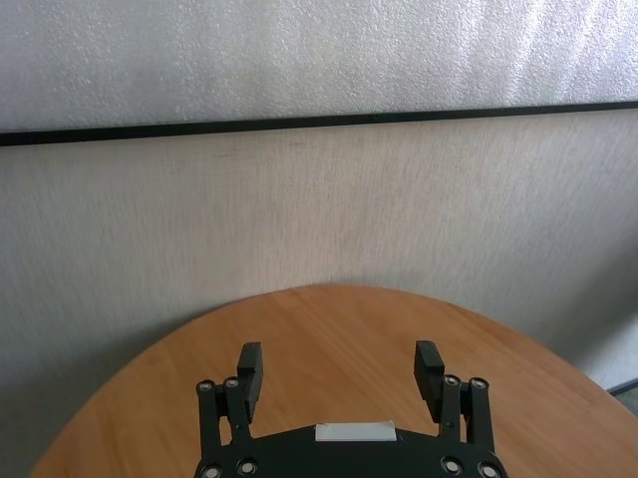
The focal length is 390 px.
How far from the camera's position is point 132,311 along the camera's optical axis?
1.601 feet

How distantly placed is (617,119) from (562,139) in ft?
0.361

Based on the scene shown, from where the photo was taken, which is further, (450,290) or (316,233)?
(450,290)

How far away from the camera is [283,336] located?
0.484 metres

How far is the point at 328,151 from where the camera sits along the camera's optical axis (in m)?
0.472

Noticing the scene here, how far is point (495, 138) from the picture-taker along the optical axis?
21.90 inches

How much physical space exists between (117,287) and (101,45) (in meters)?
0.267

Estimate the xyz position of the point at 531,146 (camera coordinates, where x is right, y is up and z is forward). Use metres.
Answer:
(0.330, 0.146, 0.589)

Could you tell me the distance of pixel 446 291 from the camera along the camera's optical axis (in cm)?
70.1

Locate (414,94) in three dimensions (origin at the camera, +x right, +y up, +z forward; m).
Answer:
(0.114, 0.170, 0.446)

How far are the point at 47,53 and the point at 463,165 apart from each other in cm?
49.7

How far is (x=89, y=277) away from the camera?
1.460ft

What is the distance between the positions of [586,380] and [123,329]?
22.02 inches

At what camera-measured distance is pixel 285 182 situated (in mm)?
474

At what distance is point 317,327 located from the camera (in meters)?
0.498

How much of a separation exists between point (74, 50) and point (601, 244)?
0.955 m

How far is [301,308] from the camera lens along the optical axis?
529 mm

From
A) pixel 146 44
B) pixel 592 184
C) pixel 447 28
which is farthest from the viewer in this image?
pixel 592 184

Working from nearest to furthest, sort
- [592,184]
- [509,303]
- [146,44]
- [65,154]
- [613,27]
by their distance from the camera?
[146,44] → [65,154] → [613,27] → [592,184] → [509,303]

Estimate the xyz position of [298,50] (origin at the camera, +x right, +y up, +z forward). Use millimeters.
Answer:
(-15, 187, 378)

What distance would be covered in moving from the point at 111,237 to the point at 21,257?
89mm

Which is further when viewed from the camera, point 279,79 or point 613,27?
point 613,27

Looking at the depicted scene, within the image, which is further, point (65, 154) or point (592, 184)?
point (592, 184)
